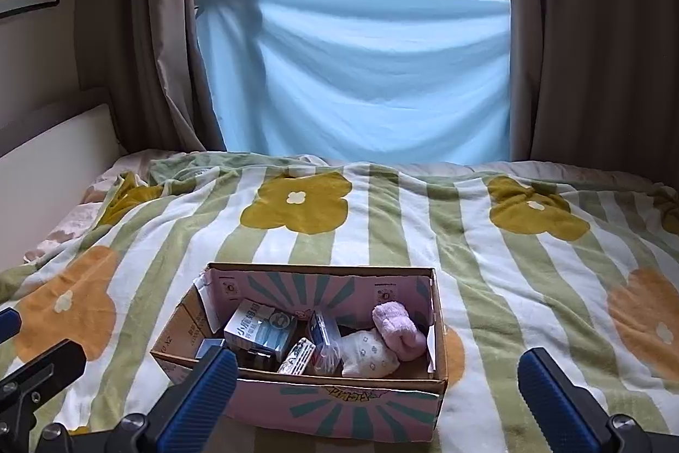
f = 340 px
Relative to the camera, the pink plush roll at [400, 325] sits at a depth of 37.2 cm.
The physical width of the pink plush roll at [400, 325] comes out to 4.1 cm.
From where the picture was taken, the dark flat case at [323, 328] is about 39.3 cm away.
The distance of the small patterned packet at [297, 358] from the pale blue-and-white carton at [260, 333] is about 7.8 cm.
